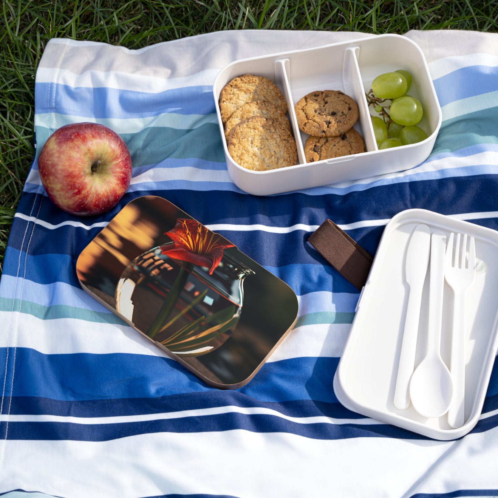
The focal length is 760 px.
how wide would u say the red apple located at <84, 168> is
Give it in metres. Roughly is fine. 0.08 metres.
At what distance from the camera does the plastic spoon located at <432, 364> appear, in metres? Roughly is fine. 0.58 metres.
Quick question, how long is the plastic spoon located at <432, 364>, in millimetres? 142 millimetres.
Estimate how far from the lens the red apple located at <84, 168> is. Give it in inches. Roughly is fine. 25 inches.
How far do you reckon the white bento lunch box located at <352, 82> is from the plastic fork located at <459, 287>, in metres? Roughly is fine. 0.20 metres.
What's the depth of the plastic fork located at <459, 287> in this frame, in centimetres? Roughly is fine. 60 centimetres.
